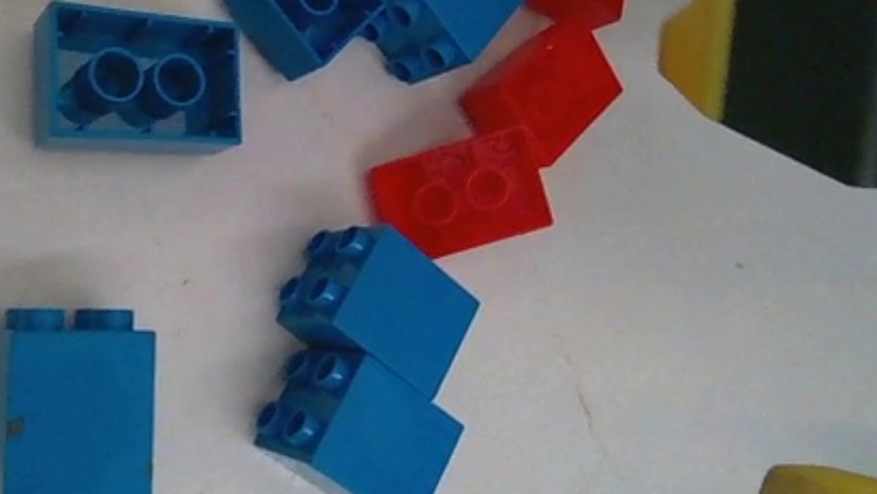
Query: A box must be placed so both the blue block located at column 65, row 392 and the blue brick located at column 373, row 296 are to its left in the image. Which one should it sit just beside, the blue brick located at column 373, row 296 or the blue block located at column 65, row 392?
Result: The blue brick
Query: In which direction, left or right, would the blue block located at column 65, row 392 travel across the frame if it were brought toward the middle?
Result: Right
